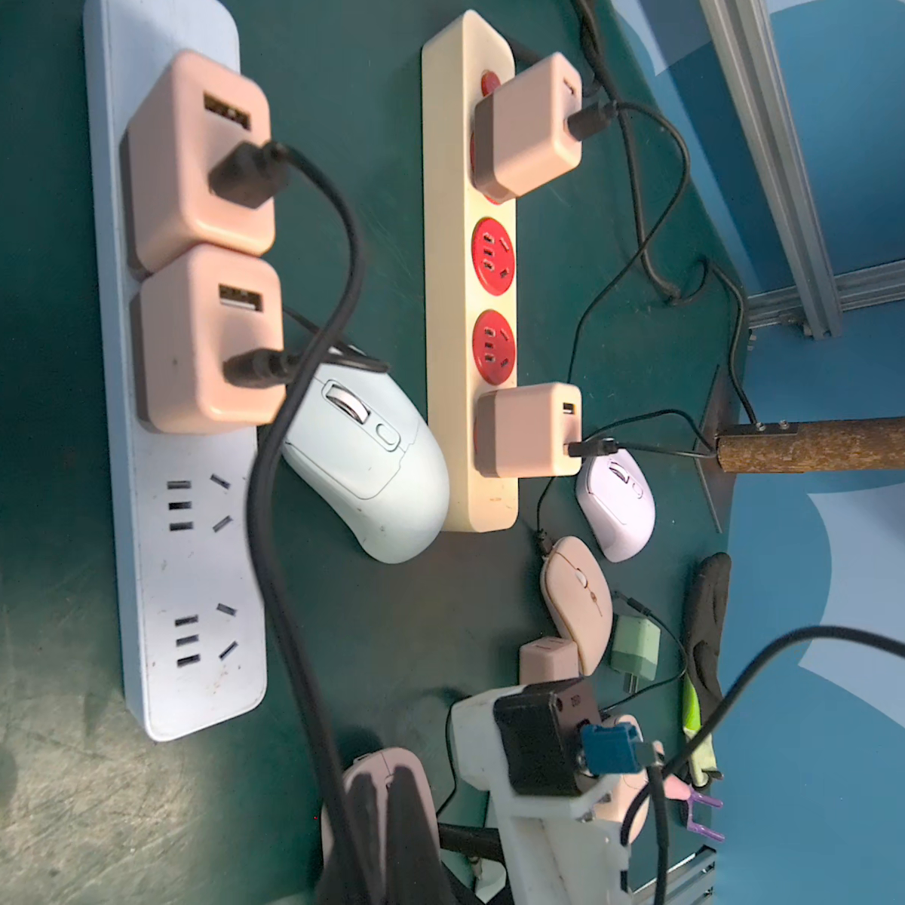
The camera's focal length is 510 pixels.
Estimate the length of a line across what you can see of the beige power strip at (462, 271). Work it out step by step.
Actual span ≈ 4.8 cm
Edges: (426, 272), (514, 271)
Span in pixels = sqrt((514 - 426)^2 + (272 - 271)^2) = 88 px
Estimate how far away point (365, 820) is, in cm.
19.2
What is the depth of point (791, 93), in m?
0.467
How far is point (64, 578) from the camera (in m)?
0.166
